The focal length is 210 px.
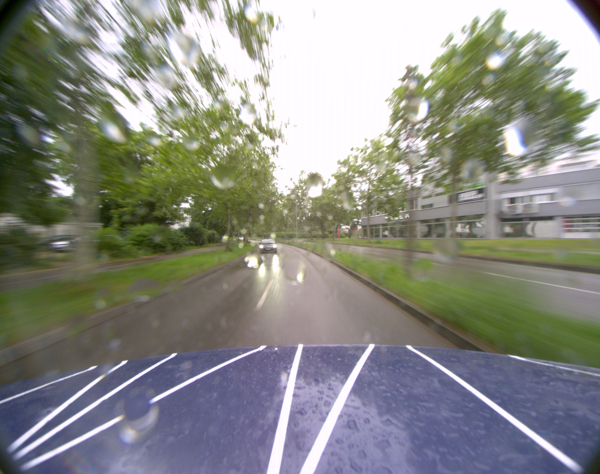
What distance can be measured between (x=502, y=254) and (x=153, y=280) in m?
16.7

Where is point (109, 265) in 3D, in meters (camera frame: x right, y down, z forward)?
(-11.54, 1.58, 12.65)

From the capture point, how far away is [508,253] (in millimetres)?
12772

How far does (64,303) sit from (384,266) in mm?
9091

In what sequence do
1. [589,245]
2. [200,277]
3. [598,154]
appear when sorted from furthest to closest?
[598,154], [589,245], [200,277]

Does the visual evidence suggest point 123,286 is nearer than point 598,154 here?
Yes

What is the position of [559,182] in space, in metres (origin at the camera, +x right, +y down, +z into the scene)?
(32.35, -7.15, 26.35)

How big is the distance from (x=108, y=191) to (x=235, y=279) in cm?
771

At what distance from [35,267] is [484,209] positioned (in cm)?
3714

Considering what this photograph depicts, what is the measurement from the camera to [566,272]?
7884 mm

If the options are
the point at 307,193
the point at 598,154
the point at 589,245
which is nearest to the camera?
the point at 589,245

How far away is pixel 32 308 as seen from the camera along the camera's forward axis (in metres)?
4.76

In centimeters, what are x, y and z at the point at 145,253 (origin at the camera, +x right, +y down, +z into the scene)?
(-1314, 118, 1775)

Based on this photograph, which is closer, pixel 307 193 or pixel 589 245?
pixel 589 245

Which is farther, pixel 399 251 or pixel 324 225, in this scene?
pixel 324 225

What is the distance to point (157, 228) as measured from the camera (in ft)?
68.4

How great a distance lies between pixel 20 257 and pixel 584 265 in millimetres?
23592

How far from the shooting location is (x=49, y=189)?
1109cm

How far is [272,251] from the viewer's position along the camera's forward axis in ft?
70.8

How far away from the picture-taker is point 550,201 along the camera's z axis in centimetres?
2708

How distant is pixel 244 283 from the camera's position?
26.4ft

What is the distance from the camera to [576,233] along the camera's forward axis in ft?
85.1

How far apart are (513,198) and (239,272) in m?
43.8
